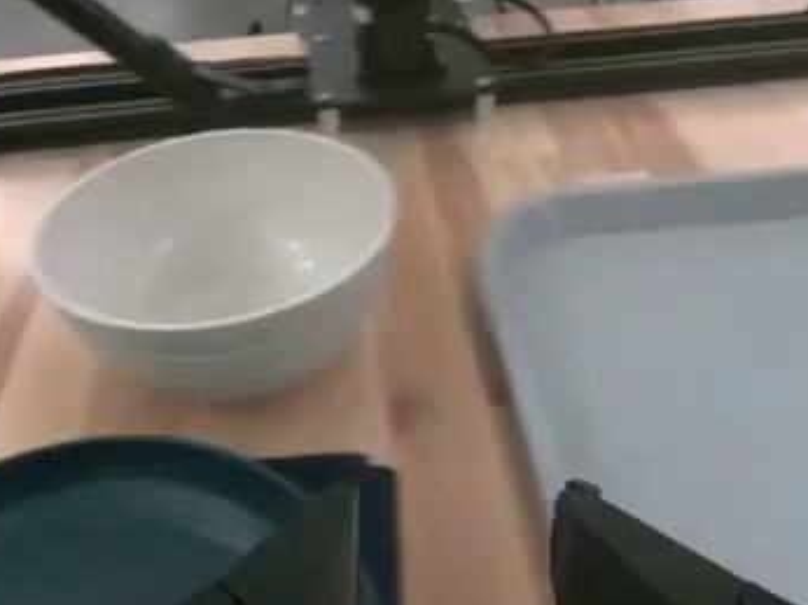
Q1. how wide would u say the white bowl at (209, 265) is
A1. Around 13.5 cm, I'd say.

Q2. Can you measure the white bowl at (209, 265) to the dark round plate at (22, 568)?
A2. Roughly 16.8 cm.

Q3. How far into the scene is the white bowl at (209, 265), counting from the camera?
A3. 37.0 cm from the camera.

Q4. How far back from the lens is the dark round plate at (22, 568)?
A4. It's roughly 25.9 cm from the lens.

